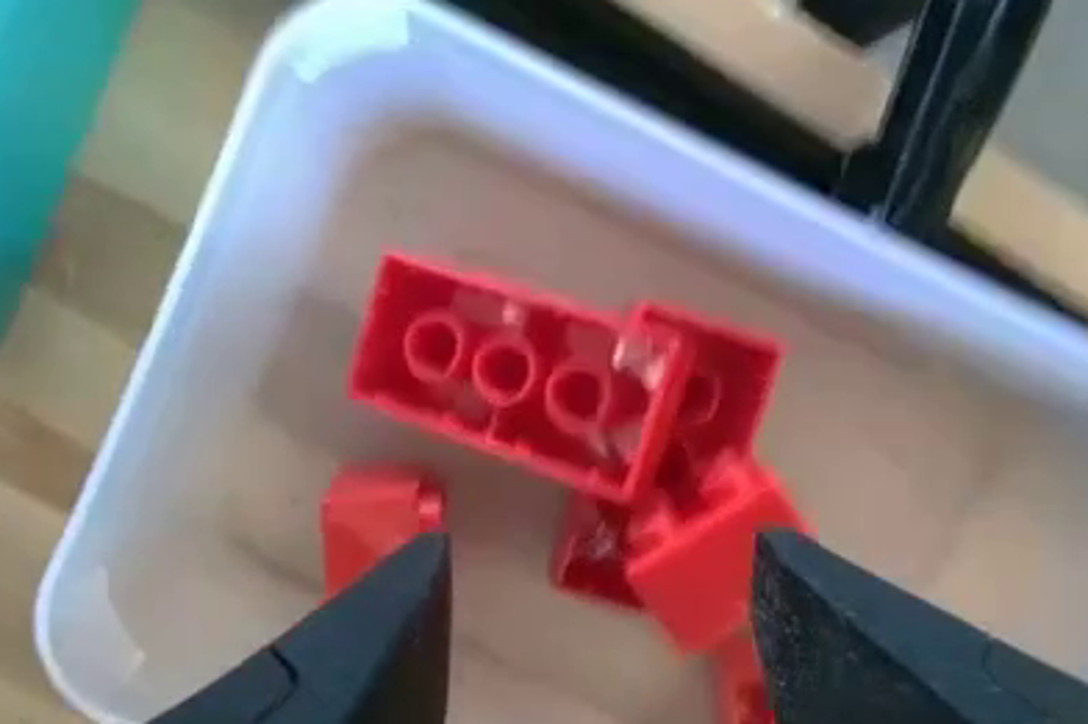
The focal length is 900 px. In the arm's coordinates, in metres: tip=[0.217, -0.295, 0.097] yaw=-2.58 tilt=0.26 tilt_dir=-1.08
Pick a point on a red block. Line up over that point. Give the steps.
Red block: at (542, 381)
Spot straight below the gripper: (575, 477)
Error right in the picture: about -0.006 m
Error up in the picture: about 0.018 m
Picture right, in the arm's axes = (cos(yaw), sin(yaw)) = (cos(-2.58), sin(-2.58)) = (-0.846, -0.533)
Picture up, in the arm's axes = (-sin(yaw), cos(yaw)) = (0.533, -0.846)
Move = error right * picture right + error up * picture up = -0.006 * (-0.846, -0.533) + 0.018 * (0.533, -0.846) = (0.015, -0.012) m
Goal = tip + move = (0.217, -0.295) + (0.015, -0.012) = (0.232, -0.307) m
Length of the move = sqrt(0.015^2 + (-0.012)^2) = 0.019 m
Already lined up (within 0.02 m)? 0.019 < 0.02, so yes
